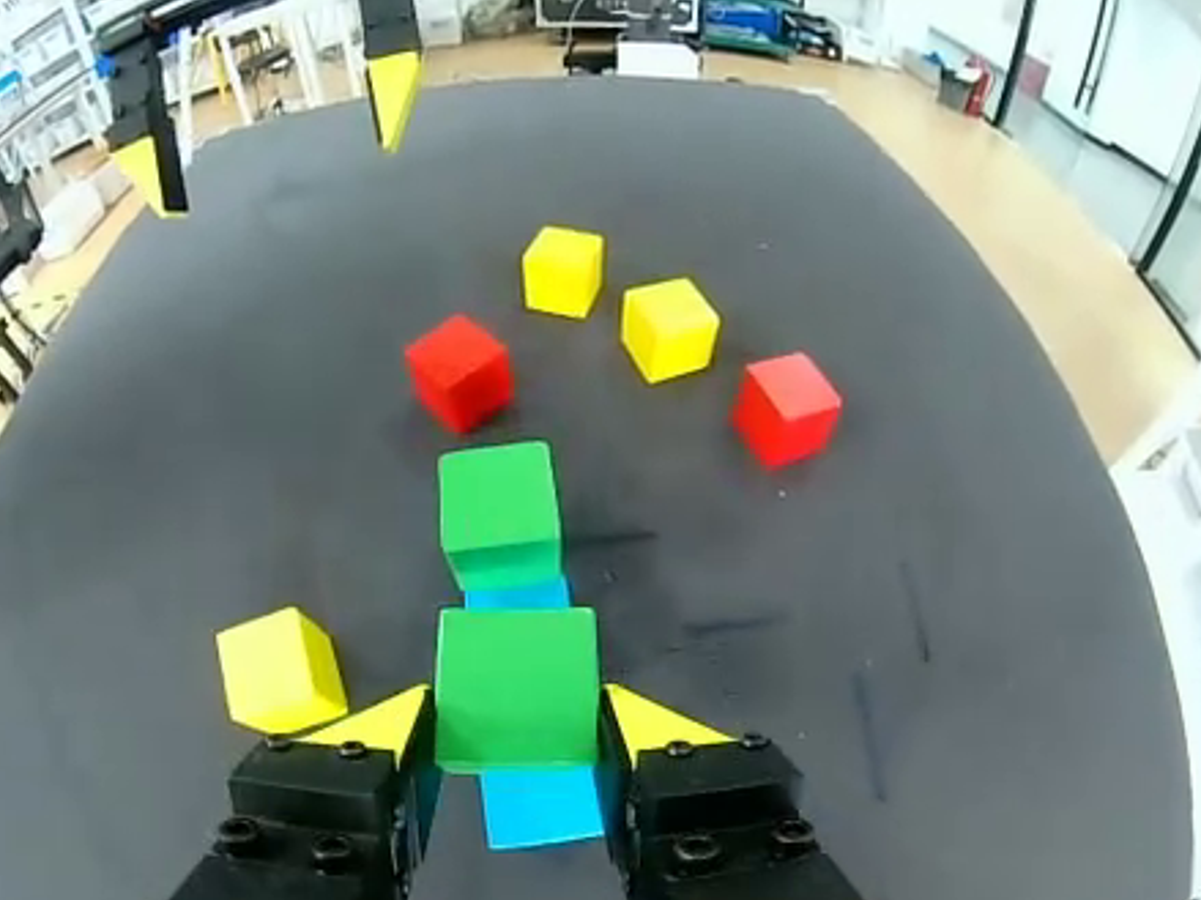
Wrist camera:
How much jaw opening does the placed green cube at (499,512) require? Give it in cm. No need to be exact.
The placed green cube at (499,512): about 3 cm.

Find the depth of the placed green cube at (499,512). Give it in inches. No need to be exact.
6 in or so.

